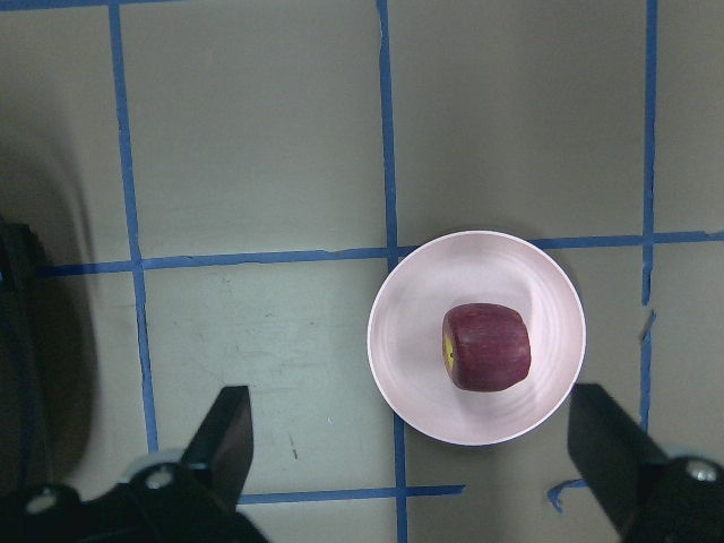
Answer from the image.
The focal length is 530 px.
1. If x were measured rightward from the left edge, which of the plate @ column 479, row 266 and the image centre would have the higher x, the centre or the object?
the object
2. With pixel columns counted from the left edge, is the centre column minus the plate @ column 479, row 266's column positive or negative?
negative
